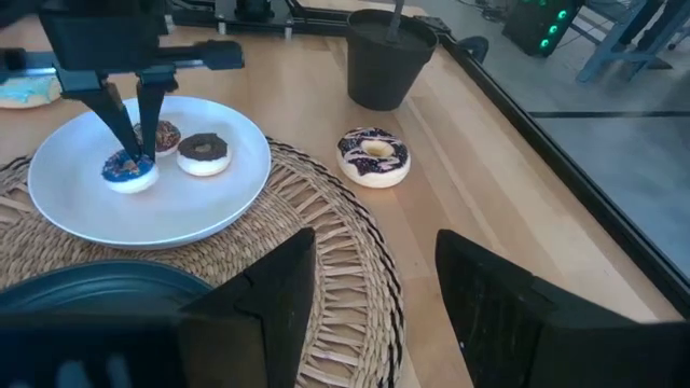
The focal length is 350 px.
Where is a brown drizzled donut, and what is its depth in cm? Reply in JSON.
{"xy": [202, 147], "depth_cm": 33.8}
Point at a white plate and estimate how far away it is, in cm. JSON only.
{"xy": [159, 219], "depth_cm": 29.8}
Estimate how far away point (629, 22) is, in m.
2.930
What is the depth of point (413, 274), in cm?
31.8
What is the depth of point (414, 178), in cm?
40.9
